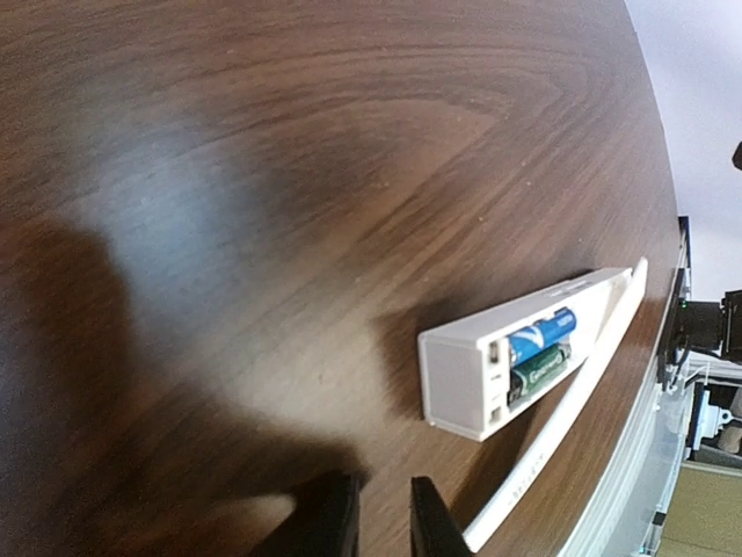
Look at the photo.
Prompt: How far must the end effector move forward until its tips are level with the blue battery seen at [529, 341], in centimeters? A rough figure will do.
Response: 3 cm

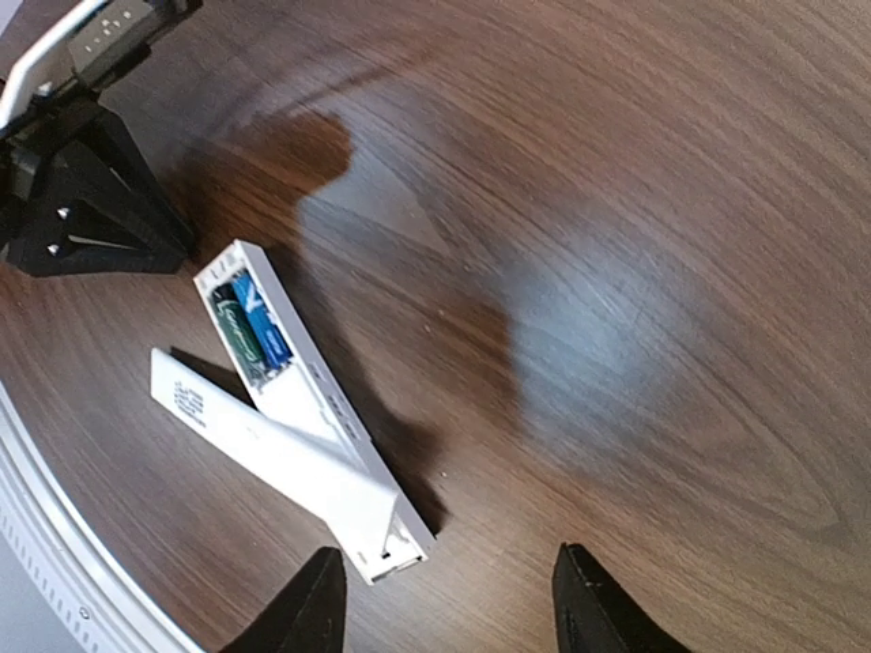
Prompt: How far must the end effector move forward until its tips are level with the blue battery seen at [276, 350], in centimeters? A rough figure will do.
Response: 9 cm

